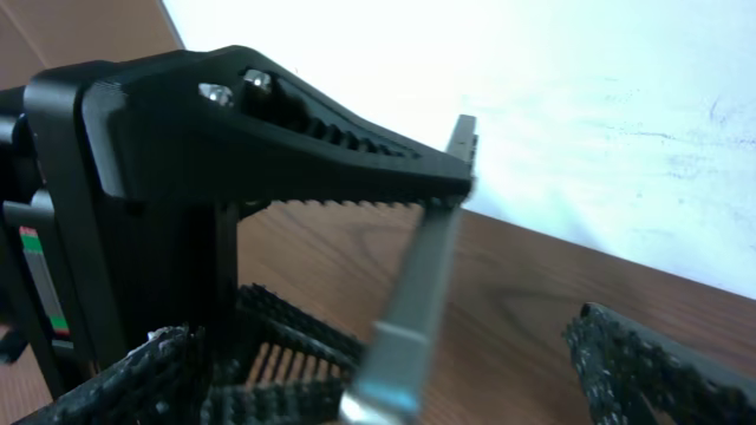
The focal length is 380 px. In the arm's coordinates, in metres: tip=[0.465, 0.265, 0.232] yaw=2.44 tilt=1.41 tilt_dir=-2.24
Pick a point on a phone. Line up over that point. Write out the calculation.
Phone: at (415, 294)
Where the gripper would land: below the image
Gap right in the image ≈ 0.013 m
Gap up in the image ≈ -0.012 m (measured parallel to the ground, though from here the point appears above the landing spot)
Image right, in the arm's axes = (cos(yaw), sin(yaw)) = (cos(2.44), sin(2.44)) = (-0.764, 0.645)
Image up, in the arm's axes = (-sin(yaw), cos(yaw)) = (-0.645, -0.764)
Move = gap right * image right + gap up * image up = 0.013 * (-0.764, 0.645) + (-0.012) * (-0.645, -0.764) = (-0.002, 0.018) m
Goal = tip + move = (0.465, 0.265) + (-0.002, 0.018) = (0.463, 0.283) m
Length of the move = sqrt((-0.002)^2 + 0.018^2) = 0.018 m
Lined up to begin with (within 0.02 m)? 0.018 < 0.02, so yes
